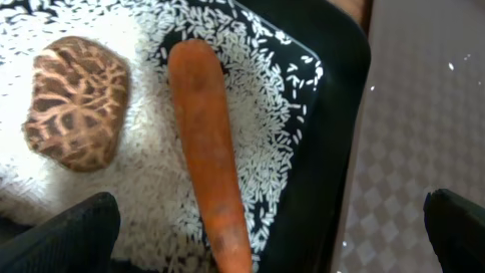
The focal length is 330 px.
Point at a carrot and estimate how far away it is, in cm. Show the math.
Position in the image: (195, 77)
Endpoints: (186, 162), (234, 153)
Size in the image = √((234 - 186)² + (162 - 153)²) = 49 px
True size ≈ 2.4 cm
Distance from the camera = focal length × true size / size in the image = 330 × 2.4 / 49 = 16.2 cm
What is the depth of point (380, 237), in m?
0.222
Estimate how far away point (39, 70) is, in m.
0.145
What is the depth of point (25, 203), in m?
0.144
